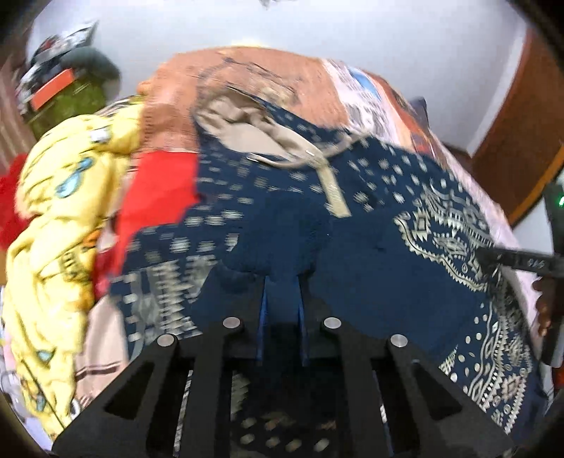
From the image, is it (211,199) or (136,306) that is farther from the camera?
(211,199)

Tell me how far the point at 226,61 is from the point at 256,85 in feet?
0.33

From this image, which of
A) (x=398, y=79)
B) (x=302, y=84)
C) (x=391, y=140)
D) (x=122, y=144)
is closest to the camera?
(x=122, y=144)

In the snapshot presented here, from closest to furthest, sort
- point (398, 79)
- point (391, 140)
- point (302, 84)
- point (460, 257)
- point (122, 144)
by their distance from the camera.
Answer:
point (460, 257), point (122, 144), point (391, 140), point (302, 84), point (398, 79)

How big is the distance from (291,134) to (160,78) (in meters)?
0.31

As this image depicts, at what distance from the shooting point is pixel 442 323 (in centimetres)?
14.1

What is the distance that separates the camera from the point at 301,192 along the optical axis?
0.20 m

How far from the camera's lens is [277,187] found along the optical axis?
205 mm

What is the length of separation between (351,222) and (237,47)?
54.8 centimetres

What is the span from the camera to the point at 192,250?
165 mm

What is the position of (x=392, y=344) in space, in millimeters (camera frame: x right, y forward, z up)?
(39, 61, -41)

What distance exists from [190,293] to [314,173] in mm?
163

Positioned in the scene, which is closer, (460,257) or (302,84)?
(460,257)

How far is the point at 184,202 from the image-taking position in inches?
9.11

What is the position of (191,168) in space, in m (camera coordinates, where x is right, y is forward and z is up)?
(-0.125, 0.271, 0.080)

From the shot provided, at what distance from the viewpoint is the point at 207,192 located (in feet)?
0.73

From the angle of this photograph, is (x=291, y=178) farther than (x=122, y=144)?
No

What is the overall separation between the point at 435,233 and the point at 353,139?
0.507 ft

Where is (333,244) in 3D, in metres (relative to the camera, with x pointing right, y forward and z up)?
(0.043, 0.180, -0.015)

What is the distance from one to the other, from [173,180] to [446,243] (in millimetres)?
340

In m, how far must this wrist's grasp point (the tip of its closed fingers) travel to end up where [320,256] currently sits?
0.05

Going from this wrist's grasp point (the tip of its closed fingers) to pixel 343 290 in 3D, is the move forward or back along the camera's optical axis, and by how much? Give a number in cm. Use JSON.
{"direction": "forward", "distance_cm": 2.9}

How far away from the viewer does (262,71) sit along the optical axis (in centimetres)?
40.4

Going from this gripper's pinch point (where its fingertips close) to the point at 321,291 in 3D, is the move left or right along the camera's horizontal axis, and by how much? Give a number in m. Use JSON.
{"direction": "right", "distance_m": 0.030}

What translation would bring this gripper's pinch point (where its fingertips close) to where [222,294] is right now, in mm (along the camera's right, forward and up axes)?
(-42, 11, -12)

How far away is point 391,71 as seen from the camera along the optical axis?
99.9cm

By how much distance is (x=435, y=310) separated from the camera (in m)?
0.15
